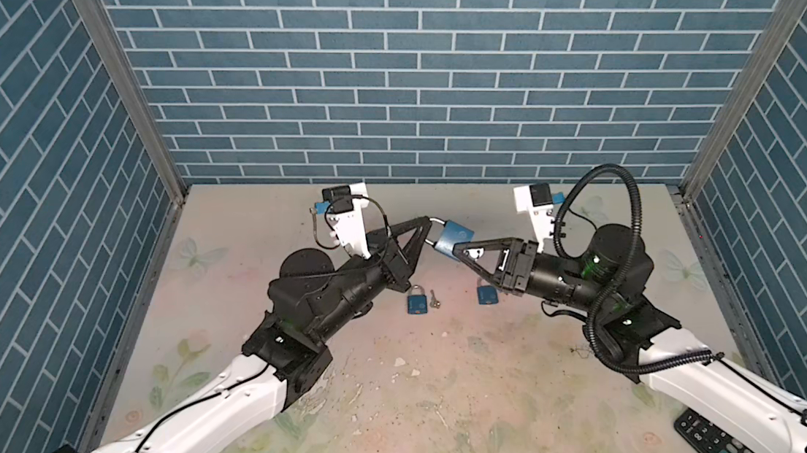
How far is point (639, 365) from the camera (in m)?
0.591
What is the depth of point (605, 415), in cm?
90.6
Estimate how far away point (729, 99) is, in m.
1.083
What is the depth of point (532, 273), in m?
0.660
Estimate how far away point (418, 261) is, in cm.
68.7
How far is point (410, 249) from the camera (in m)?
0.708
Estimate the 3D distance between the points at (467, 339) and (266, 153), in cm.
60.2
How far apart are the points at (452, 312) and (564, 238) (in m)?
0.388
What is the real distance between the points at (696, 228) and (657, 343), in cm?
76.5
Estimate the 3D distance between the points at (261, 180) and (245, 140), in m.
0.099
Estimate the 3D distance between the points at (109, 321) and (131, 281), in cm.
9.9
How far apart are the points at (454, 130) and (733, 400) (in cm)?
77.7
